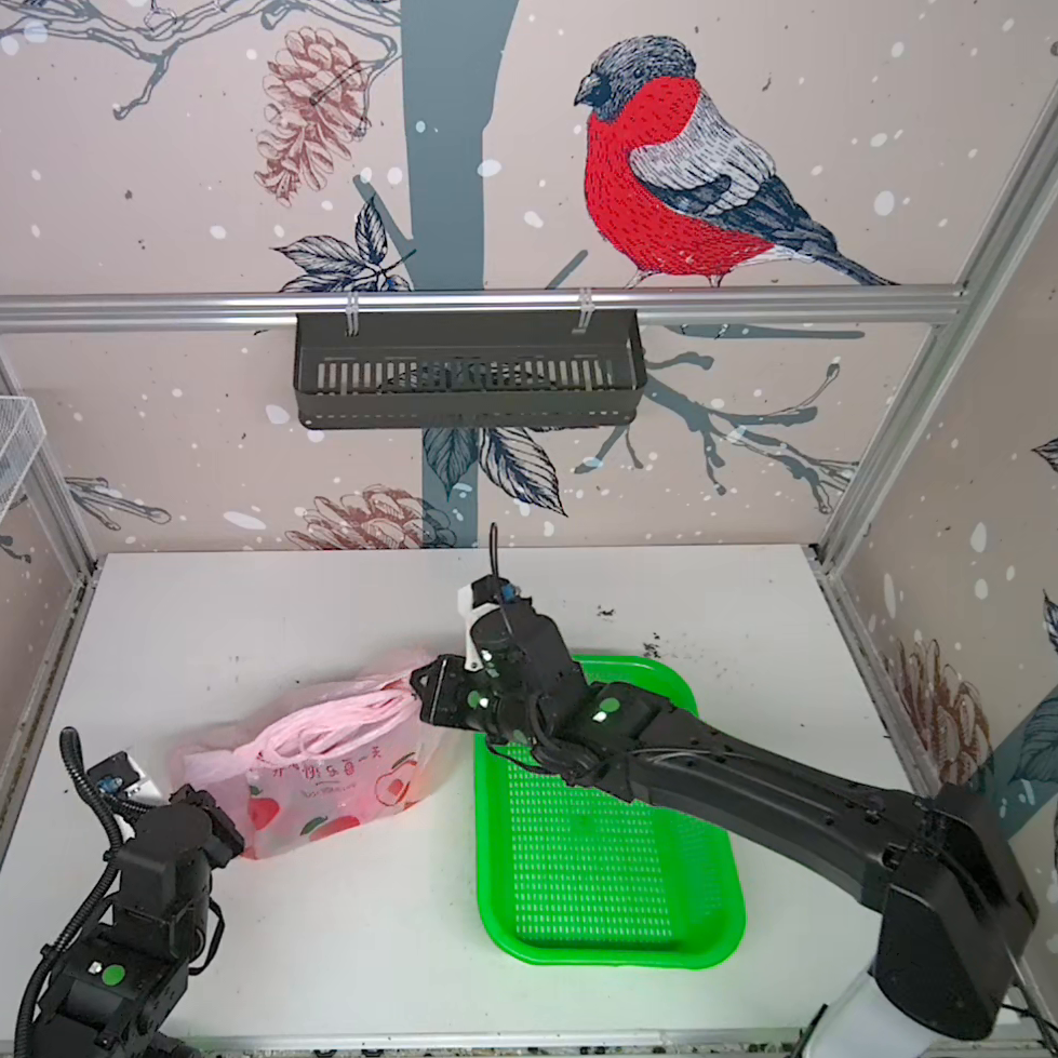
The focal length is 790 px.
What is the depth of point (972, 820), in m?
0.46
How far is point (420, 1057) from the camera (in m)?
0.81
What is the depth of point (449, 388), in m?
1.10
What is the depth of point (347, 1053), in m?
0.81
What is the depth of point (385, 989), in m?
0.83
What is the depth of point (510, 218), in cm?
92.1
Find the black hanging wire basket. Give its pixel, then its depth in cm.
(387, 372), 110.3 cm
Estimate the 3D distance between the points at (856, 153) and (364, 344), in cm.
58.2
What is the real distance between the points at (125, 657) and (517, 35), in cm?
89.0
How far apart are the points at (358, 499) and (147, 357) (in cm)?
36.0
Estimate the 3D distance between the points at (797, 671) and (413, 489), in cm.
61.9
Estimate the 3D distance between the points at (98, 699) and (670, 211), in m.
0.96
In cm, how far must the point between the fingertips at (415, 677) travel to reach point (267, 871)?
29.6
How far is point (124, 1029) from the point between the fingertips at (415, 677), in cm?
41.2
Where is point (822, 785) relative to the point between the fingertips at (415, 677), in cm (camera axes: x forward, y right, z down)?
-31.6, 26.4, 4.8
